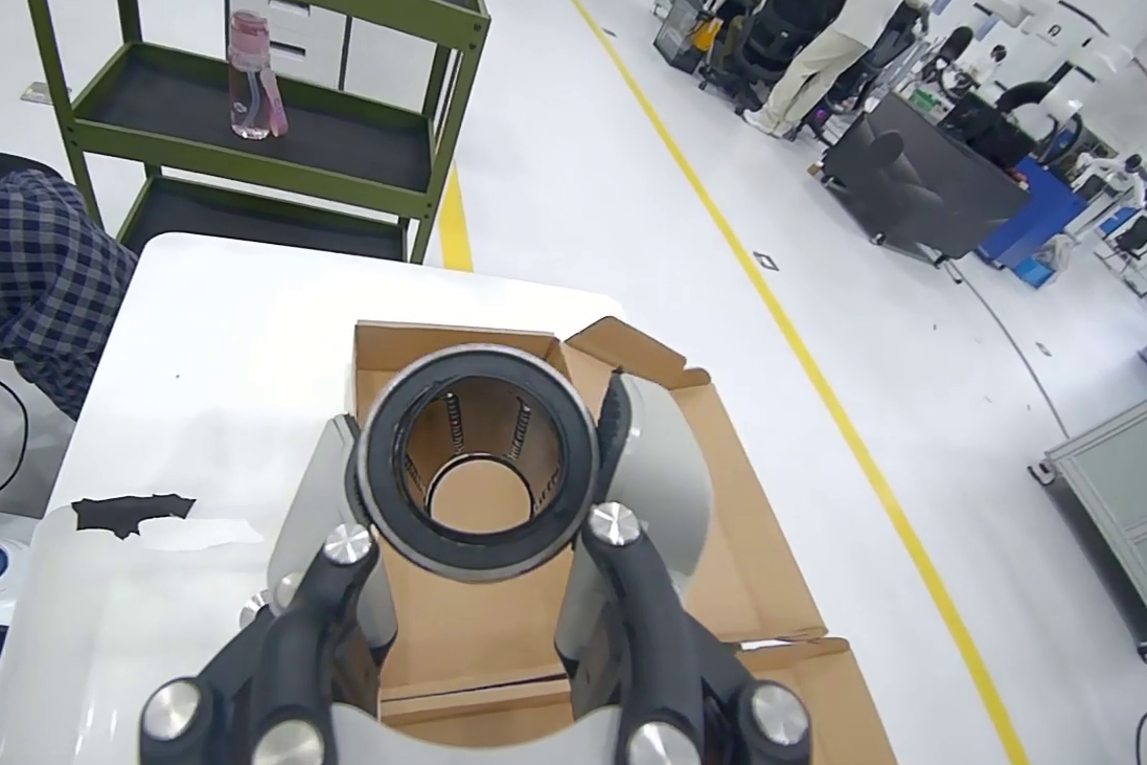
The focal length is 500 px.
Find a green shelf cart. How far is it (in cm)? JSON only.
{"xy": [155, 104], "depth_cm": 92.0}
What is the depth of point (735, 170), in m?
2.595
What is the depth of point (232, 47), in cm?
85.1
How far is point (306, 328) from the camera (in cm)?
52.9
